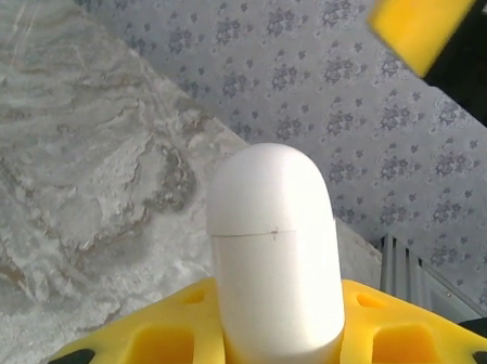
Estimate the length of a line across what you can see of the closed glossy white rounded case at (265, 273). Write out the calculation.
Actual size ~ 2.0 cm
Edge pixels: (216, 281), (338, 263)
Apparent size = sqrt((338 - 216)**2 + (281 - 263)**2) = 123 px
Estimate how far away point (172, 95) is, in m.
0.621
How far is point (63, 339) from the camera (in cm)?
30.2
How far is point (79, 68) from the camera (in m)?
0.532
